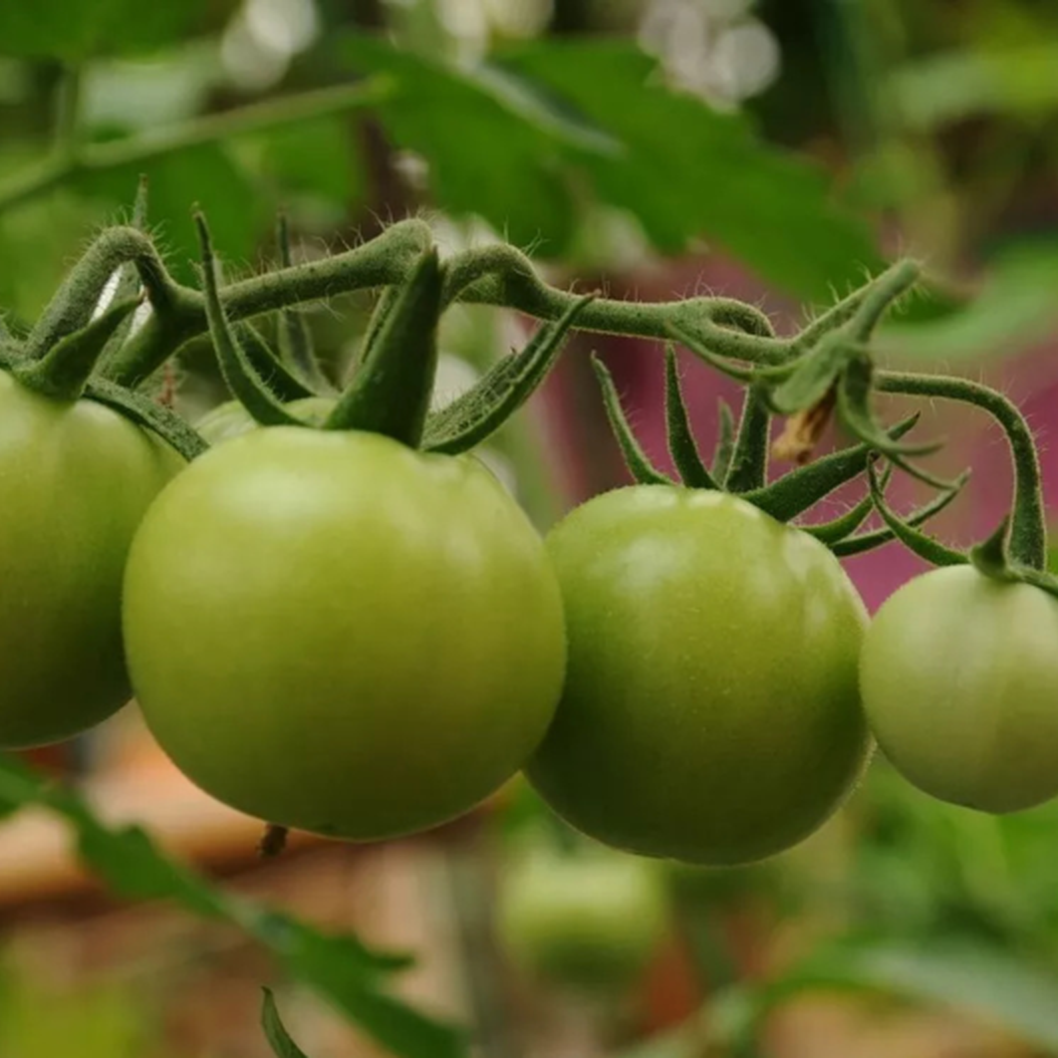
Q: Going by depth from the camera, is the blurred leaf near (618, 156) the nearer one relative to the green tomato near (343, 630)? Format: JSON
A: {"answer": false}
Q: In this picture, how far from the camera is the cluster of green tomatoes near (399, 626) in metres? Format: JSON
A: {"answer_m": 0.222}
Q: What is the direct line distance between the cluster of green tomatoes near (399, 626) and the blurred leaf near (618, 156) in metres? Format: JSON
A: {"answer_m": 0.138}
Q: Compute the depth of the spot at (331, 592) in camera coordinates. In metres, please. Format: JSON
A: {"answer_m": 0.220}
